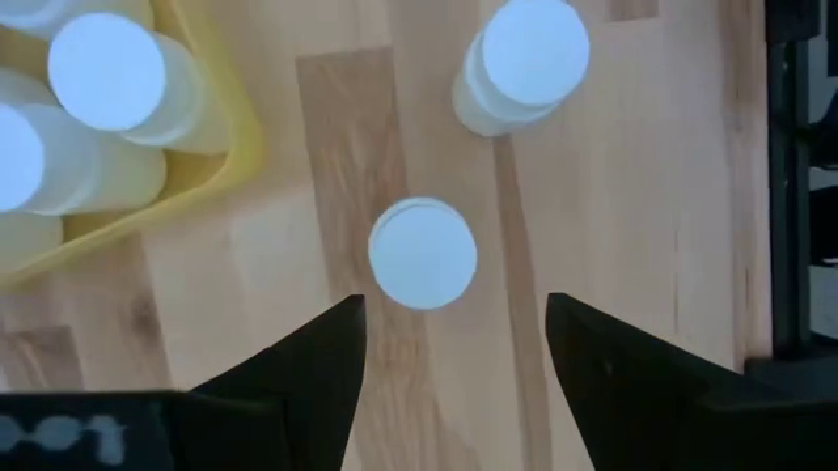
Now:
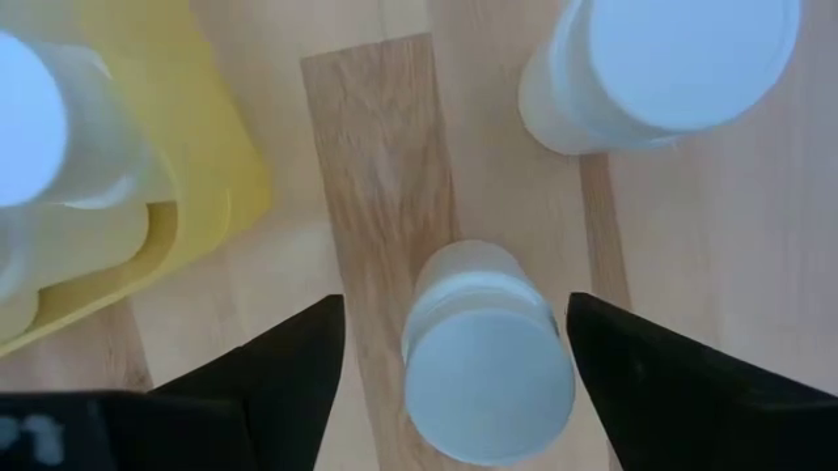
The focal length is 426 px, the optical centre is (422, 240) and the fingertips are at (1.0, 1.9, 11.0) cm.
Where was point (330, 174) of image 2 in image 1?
[313, 145]
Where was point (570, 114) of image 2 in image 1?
[480, 101]
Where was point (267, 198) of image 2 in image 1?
[263, 159]
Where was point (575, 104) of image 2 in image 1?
[483, 94]
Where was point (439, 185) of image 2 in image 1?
[395, 156]
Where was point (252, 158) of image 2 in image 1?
[258, 127]
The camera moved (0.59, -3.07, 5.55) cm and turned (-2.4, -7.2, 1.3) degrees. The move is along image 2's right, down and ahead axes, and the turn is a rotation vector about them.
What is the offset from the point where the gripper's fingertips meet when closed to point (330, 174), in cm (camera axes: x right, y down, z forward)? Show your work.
Match in image 1: (313, 145)
Lens distortion: small
Without the rotation = (313, 145) rotated by (2.4, 7.2, -1.3) degrees = (365, 130)
Disparity in y = 130 - 174 = -44 px
Pixels from centre = 130 - 240 = -110 px
Depth = (focal length * move down - pixels from centre * move ahead) / disparity = (426 * (-3.07) - (-110) * 5.55) / (-44) = (-1307.82 - (-610.5)) / (-44) = -697.32 / (-44) = 15.8 cm
Right of the camera = (x - centre x) * depth / focal length = (330 - 422) * 15.8 / 426 = -3.4 cm
Down from the camera = (y - centre y) * depth / focal length = (174 - 240) * 15.8 / 426 = -2.4 cm
From the fingertips = (right, down, depth) - fingertips = (-3.4, -2.4, 15.8) - (1.0, 1.9, 11.0) = (-4.4, -4.3, 4.8) cm
Between the fingers? no
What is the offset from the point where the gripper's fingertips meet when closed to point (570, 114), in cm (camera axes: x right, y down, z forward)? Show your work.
Match in image 1: (480, 101)
Lens distortion: small
Without the rotation = (480, 101) rotated by (2.4, 7.2, -1.3) degrees = (534, 75)
Disparity in y = 75 - 114 = -39 px
Pixels from centre = 75 - 240 = -165 px
Depth = (focal length * move down - pixels from centre * move ahead) / disparity = (426 * (-3.07) - (-165) * 5.55) / (-39) = (-1307.82 - (-915.75)) / (-39) = -392.07 / (-39) = 10.1 cm
Right of the camera = (x - centre x) * depth / focal length = (570 - 422) * 10.1 / 426 = 3.5 cm
Down from the camera = (y - centre y) * depth / focal length = (114 - 240) * 10.1 / 426 = -3.0 cm
From the fingertips = (right, down, depth) - fingertips = (3.5, -3.0, 10.1) - (1.0, 1.9, 11.0) = (2.5, -4.9, -0.9) cm
Between the fingers? no
